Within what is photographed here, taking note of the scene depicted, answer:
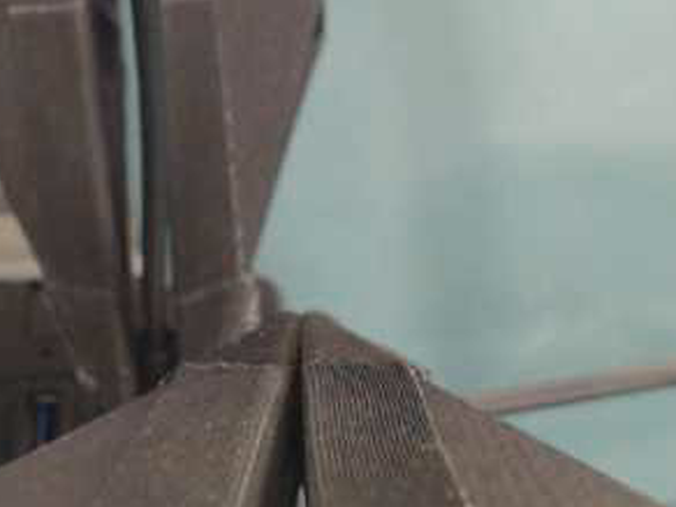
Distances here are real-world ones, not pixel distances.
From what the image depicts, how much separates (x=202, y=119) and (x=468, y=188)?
7.25 inches

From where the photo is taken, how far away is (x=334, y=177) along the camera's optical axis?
37.3cm

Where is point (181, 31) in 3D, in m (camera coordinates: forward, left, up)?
(0.194, 0.021, 0.029)

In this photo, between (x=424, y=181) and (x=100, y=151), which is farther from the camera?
(x=424, y=181)

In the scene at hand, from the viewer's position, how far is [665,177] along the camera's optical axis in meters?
0.38

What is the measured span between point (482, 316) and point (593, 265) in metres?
0.03

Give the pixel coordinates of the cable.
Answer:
(144, 40)

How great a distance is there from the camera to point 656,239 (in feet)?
1.20

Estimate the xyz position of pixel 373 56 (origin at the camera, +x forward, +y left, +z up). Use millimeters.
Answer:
(399, -10, 53)

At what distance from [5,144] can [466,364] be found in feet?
0.54

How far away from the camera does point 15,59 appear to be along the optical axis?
196 millimetres

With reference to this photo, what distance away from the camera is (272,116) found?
19.8cm

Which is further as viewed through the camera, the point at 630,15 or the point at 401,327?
the point at 630,15

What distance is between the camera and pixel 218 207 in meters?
0.20

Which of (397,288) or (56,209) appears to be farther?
(397,288)

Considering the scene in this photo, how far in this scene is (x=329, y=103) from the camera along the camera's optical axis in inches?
15.27

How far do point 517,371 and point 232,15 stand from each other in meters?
0.17

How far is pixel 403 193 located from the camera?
37.1 cm
